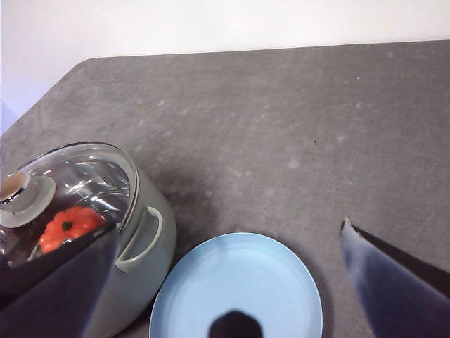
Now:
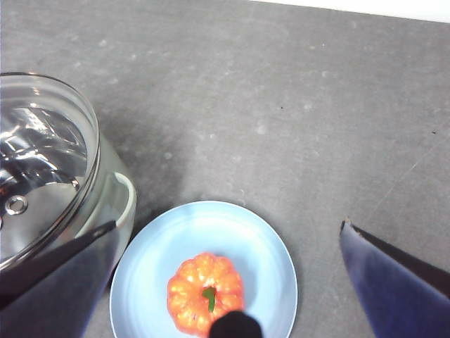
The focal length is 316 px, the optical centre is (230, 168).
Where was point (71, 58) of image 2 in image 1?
[136, 118]
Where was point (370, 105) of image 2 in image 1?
[408, 130]
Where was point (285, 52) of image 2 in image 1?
[319, 90]
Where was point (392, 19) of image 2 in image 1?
[432, 43]
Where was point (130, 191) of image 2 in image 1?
[160, 220]
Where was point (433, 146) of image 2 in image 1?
out of view
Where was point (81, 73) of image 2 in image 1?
[143, 129]
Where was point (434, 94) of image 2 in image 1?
out of view
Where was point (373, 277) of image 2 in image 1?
on the gripper
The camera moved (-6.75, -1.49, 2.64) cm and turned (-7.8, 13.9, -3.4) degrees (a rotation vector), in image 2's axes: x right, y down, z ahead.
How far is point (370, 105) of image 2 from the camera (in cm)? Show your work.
In image 1: (408, 130)
Lens distortion: small
Corrected for the turn = (408, 130) rotated by (7.8, -13.9, 3.4) degrees = (323, 99)
Disparity in x = 323 - 370 = -47 px
Pixels from centre = 323 - 230 = 93 px
Depth = (focal length * move right - pixels from centre * move ahead) / disparity = (316 * (-6.75) - 93 * 2.64) / (-47) = (-2133 - 245.52) / (-47) = -2378.52 / (-47) = 50.6 cm
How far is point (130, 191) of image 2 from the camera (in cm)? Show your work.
In image 1: (160, 220)
Lens distortion: small
Corrected for the turn = (160, 220) rotated by (7.8, -13.9, 3.4) degrees = (73, 172)
Disparity in x = 73 - 130 = -57 px
Pixels from centre = 73 - 230 = -157 px
Depth = (focal length * move right - pixels from centre * move ahead) / disparity = (316 * (-6.75) - (-157) * 2.64) / (-57) = (-2133 - (-414.48)) / (-57) = -1718.52 / (-57) = 30.1 cm
